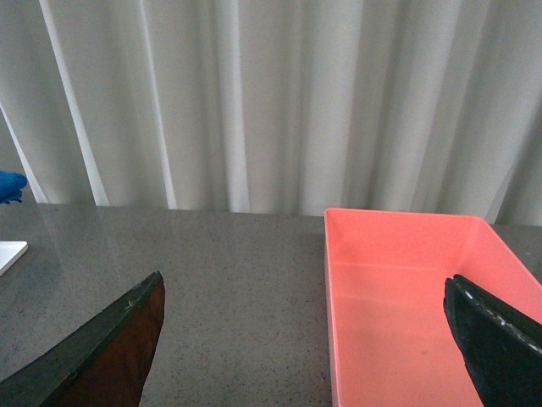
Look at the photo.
1. How far back from the bin seen at 406,297 is point 250,240 along the optical axis in cm? Tell me briefly.
I'd say 13.7 cm.
2. What's the depth of point 510,77 in this frame in cm? Tell me briefly.
Its depth is about 55.2 cm.
3. How far off is point 472,227 from whoever took this picture in cm? Tell me briefly.
Roughly 51.9 cm.
4. Calculate the distance from point 91,75 to the bin seen at 406,297. Use cm. Tell me briefly.
My estimate is 66.0 cm.
5. How much greater is the camera distance to point 91,75 than to point 453,19 in cm? Tell me briefly.
Just about 11.2 cm.
6. How much distance lies between point 250,240 and point 399,305, point to point in cm? Tell me briefly.
Straight line: 28.5 cm.
7. Taking 70 cm as the threshold, is point 399,305 beyond it from the camera?
no
